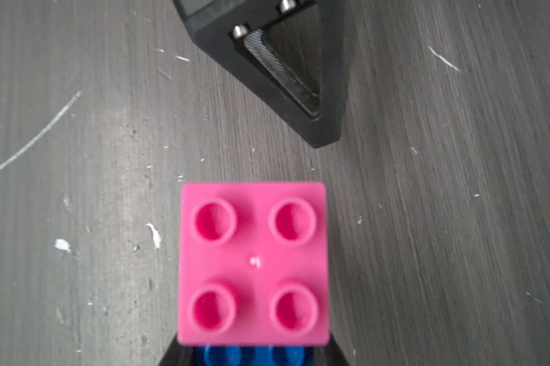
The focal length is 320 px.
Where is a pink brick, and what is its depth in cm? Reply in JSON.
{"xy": [255, 248], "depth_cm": 7.2}
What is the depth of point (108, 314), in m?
0.190
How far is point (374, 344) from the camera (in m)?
0.176
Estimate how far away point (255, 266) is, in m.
0.072
